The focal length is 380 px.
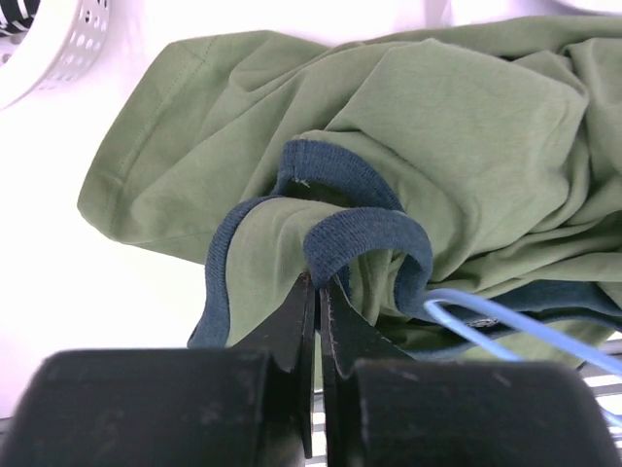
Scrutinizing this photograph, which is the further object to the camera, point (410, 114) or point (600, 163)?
point (600, 163)

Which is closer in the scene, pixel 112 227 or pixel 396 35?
pixel 396 35

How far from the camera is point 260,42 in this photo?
0.698 ft

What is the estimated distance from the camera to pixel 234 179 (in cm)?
21.4

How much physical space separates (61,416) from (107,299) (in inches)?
10.45

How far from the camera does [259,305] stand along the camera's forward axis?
6.42 inches

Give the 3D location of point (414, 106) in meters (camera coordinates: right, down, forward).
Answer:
(0.041, -0.053, 0.156)

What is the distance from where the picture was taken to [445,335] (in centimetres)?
23.4

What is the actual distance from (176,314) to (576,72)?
0.277m

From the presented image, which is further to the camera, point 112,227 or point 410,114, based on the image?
point 112,227

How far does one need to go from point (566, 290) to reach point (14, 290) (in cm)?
35.5

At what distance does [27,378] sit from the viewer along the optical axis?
276 millimetres

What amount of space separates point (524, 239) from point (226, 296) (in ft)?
0.540

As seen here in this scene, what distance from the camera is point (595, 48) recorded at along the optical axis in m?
0.180

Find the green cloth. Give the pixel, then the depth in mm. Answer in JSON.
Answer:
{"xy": [457, 126], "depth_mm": 159}

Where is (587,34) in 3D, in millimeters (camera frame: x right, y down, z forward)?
(132, -97, 183)

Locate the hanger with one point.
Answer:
(536, 329)

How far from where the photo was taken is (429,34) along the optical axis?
0.640ft

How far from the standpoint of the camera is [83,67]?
0.211 m
